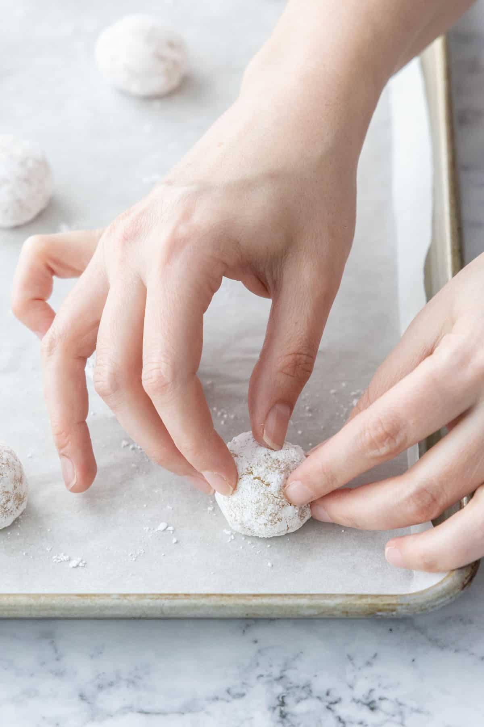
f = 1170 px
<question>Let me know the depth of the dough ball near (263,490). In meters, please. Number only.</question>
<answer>0.417</answer>
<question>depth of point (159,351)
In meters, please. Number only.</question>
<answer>0.392</answer>
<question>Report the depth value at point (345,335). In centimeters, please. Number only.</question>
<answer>50.4</answer>
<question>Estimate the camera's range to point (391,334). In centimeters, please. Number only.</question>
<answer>50.2</answer>
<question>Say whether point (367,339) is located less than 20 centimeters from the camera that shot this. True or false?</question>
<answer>False.</answer>
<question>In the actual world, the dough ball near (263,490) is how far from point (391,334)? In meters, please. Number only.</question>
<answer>0.117</answer>
